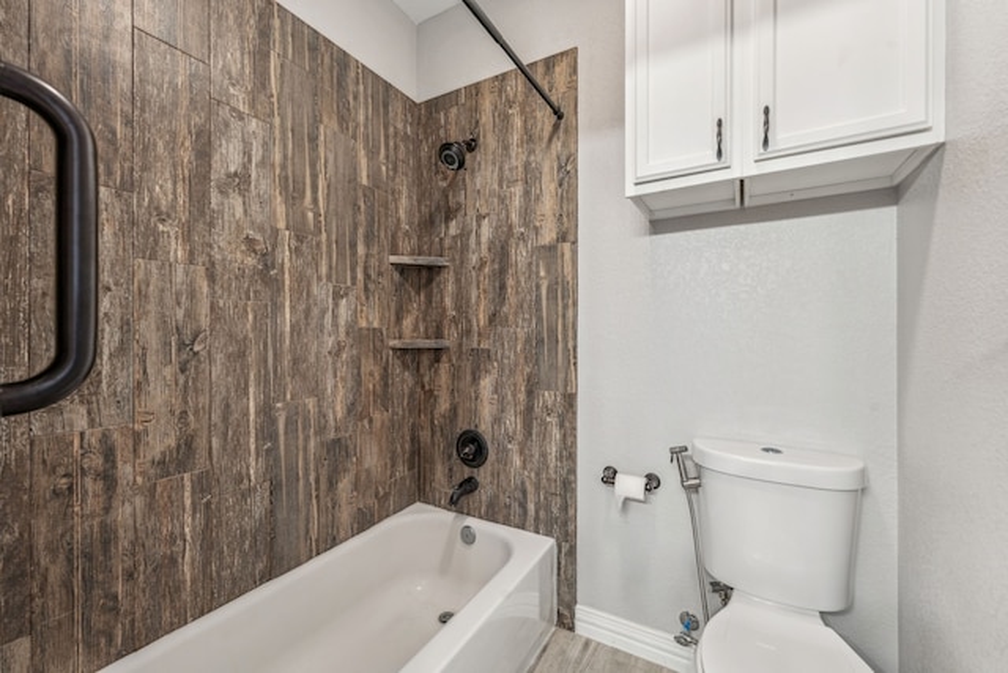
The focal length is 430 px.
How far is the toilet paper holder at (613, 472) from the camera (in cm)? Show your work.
Edges: (601, 475), (660, 484)
Actual size ≈ 22.9 cm
Apparent size = √((660 − 601)² + (484 − 475)²) = 60 px
Distance = focal length × actual size ÷ apparent size = 430 × 22.9 ÷ 60 = 164.1 cm
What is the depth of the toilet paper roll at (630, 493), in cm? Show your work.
Edges: (620, 472), (619, 509)
Actual size ≈ 14.2 cm
Apparent size = √((620 − 619)² + (509 − 472)²) = 37 px
Distance = focal length × actual size ÷ apparent size = 430 × 14.2 ÷ 37 = 165.0 cm
